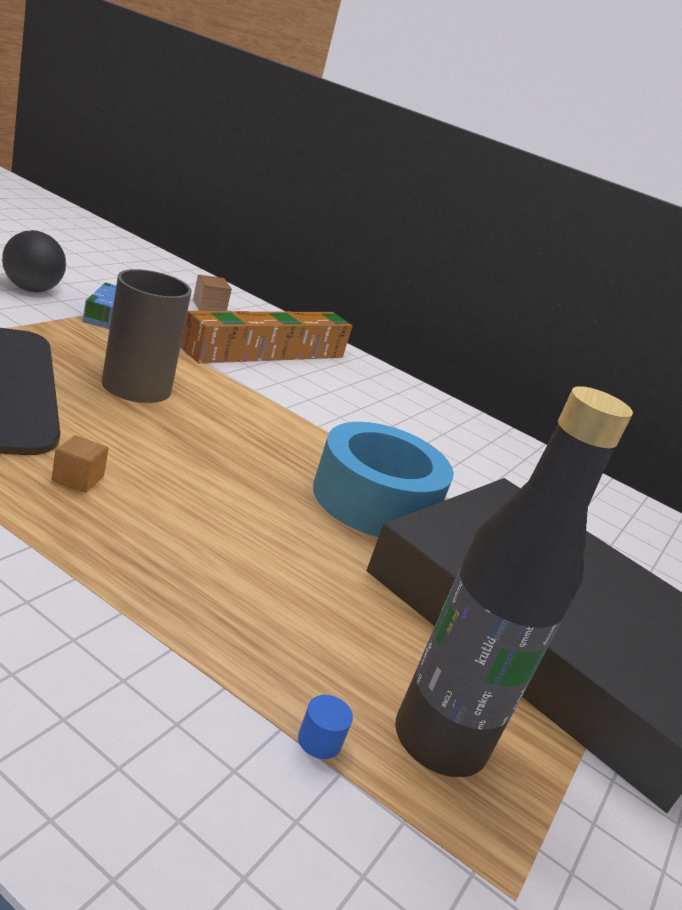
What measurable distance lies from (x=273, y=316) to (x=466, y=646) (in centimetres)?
57.6

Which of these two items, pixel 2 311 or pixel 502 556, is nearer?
pixel 502 556

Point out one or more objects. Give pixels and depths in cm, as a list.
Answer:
- cylinder (325,726): 43.9 cm
- mug (145,335): 71.5 cm

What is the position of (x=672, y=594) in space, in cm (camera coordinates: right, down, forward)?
(25.6, 10.8, 62.0)

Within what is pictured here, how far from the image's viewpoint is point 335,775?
441 millimetres

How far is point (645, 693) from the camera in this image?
0.504 m

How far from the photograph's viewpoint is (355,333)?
3.976ft

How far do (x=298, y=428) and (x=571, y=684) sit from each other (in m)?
0.379

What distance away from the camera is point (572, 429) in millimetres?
380

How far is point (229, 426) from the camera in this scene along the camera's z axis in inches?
29.79

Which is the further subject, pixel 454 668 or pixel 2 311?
pixel 2 311

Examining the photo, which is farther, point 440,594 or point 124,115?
point 124,115

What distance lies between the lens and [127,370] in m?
0.731

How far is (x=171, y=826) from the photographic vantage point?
0.388 m

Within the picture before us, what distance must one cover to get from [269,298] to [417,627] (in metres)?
0.817

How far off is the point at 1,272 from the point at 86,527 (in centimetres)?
49.4

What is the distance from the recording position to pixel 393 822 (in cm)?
42.5

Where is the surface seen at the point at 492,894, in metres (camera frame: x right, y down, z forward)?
(0.076, 0.221, 0.404)
